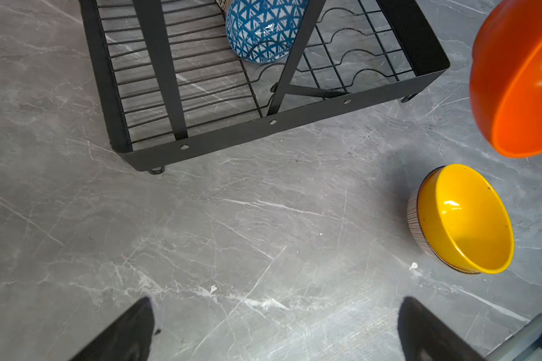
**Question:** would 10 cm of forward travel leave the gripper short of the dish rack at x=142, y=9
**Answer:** Nope.

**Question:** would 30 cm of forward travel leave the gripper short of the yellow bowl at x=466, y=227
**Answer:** Nope.

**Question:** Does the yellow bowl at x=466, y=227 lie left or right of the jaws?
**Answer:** Right.

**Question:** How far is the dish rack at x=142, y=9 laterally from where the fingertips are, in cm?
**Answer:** Left 6.3 cm.

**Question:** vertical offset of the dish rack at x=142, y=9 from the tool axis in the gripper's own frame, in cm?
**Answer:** Up 9.6 cm.

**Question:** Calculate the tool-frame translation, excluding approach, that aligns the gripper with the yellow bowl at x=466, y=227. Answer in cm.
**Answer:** Right 22.8 cm; down 11.2 cm.

